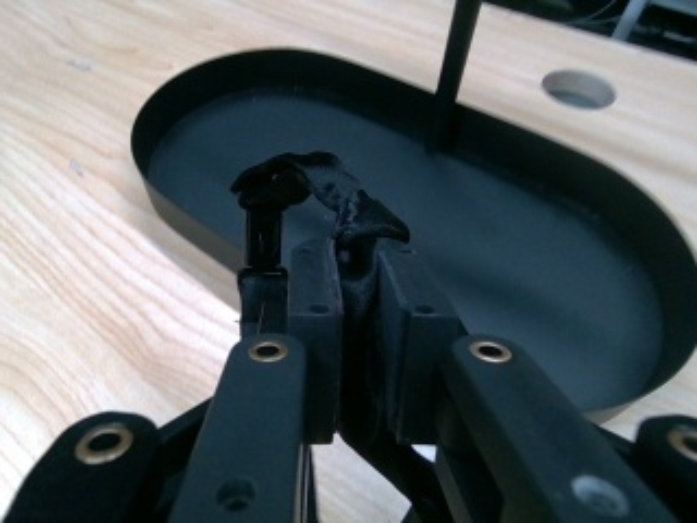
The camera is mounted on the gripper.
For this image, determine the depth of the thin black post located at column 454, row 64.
Depth: 24.4 cm.
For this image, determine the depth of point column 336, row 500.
Depth: 17.2 cm.
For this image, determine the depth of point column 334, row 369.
Depth: 8.0 cm.
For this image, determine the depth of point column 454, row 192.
Depth: 27.2 cm.
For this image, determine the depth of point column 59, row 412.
Depth: 18.5 cm.
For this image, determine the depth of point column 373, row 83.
Depth: 29.8 cm.
